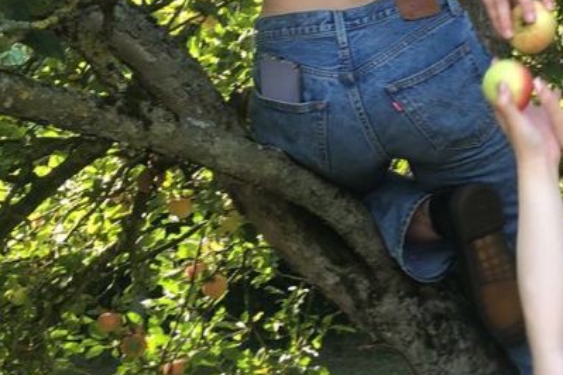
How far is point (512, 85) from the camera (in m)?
1.789
